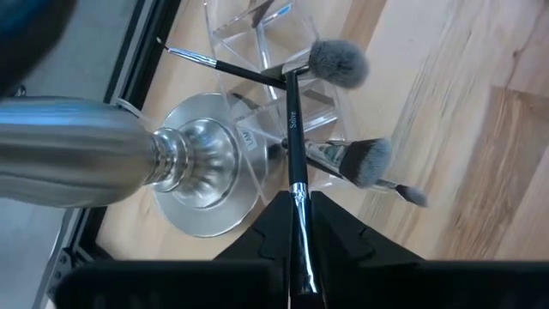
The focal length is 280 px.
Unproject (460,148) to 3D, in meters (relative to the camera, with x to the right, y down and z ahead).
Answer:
(0.128, -0.006, 0.191)

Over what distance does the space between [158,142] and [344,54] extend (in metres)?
0.127

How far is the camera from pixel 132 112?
1.003 feet

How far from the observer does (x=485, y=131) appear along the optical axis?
186mm

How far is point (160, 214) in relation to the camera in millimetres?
299

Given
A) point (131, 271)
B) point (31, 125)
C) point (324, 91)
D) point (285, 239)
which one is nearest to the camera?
point (131, 271)

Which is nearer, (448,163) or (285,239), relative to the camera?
(285,239)

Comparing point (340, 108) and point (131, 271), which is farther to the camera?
point (340, 108)

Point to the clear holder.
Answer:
[284, 51]

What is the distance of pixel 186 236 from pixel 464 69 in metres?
0.280

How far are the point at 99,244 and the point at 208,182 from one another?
0.686ft

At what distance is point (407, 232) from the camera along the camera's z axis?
0.200m

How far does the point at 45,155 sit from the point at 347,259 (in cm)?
13.6

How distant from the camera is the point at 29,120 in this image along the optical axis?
0.399ft

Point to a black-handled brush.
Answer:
(296, 185)

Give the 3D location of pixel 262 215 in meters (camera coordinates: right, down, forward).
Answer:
(-0.004, 0.017, 0.083)

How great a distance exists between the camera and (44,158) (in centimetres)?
12.2

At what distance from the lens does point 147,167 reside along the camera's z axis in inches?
6.59

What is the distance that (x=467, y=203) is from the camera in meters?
0.186
